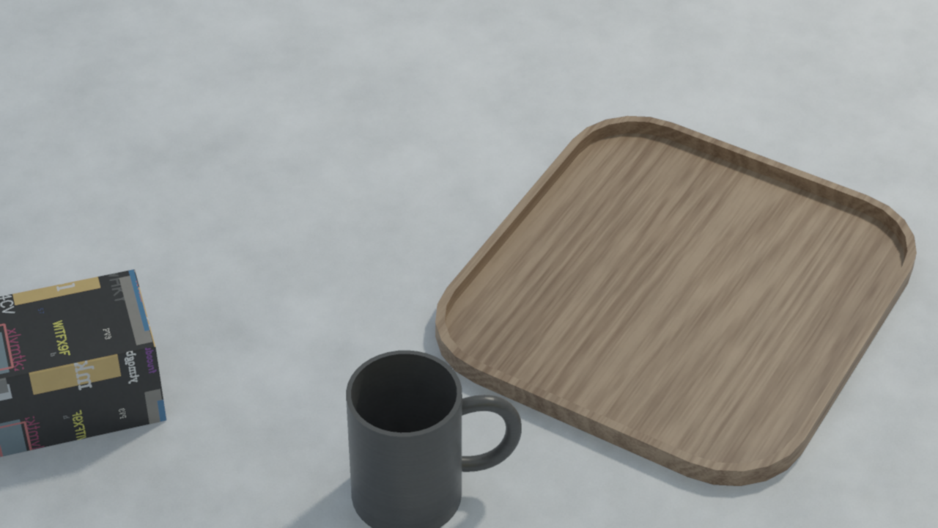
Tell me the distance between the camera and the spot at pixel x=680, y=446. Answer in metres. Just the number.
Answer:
1.30
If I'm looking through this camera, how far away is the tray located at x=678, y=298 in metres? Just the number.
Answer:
1.39
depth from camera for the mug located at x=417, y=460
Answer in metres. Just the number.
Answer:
1.20
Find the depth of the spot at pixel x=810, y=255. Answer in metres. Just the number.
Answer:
1.42
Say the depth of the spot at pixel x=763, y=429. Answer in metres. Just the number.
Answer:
1.31
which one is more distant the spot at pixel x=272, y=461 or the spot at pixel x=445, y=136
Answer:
spot at pixel x=445, y=136
